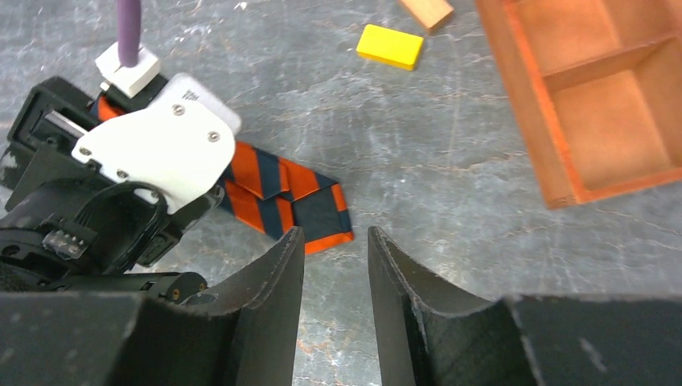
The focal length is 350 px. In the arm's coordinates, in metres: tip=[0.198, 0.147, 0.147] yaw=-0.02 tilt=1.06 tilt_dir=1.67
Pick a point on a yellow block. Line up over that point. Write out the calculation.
Yellow block: pixel (387, 46)
Spot straight below the gripper: (374, 241)
Offset right in the picture ≈ 0.016 m
Offset up in the picture ≈ 0.161 m
Picture right, in the arm's axes = (cos(yaw), sin(yaw)) = (cos(-0.02), sin(-0.02)) = (1.000, -0.020)
Picture up, in the arm's axes = (-sin(yaw), cos(yaw)) = (0.020, 1.000)
Move = offset right · picture right + offset up · picture up = 0.016 · (1.000, -0.020) + 0.161 · (0.020, 1.000) = (0.019, 0.161) m
Target = tip + move = (0.198, 0.147) + (0.019, 0.161) = (0.217, 0.308) m
Length of the move = √(0.019² + 0.161²) = 0.162 m
Lined up to begin with (within 0.02 m)? 0.162 ≥ 0.02, so no
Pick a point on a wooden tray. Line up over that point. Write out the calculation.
Wooden tray: pixel (605, 74)
Spot straight below the gripper: (374, 241)
Offset right in the picture ≈ 0.175 m
Offset up in the picture ≈ 0.121 m
Picture right, in the arm's axes = (cos(yaw), sin(yaw)) = (cos(-0.02), sin(-0.02)) = (1.000, -0.020)
Picture up, in the arm's axes = (-sin(yaw), cos(yaw)) = (0.020, 1.000)
Move = offset right · picture right + offset up · picture up = 0.175 · (1.000, -0.020) + 0.121 · (0.020, 1.000) = (0.177, 0.117) m
Target = tip + move = (0.198, 0.147) + (0.177, 0.117) = (0.375, 0.264) m
Length of the move = √(0.177² + 0.117²) = 0.212 m
Lined up to begin with (within 0.02 m)? 0.212 ≥ 0.02, so no
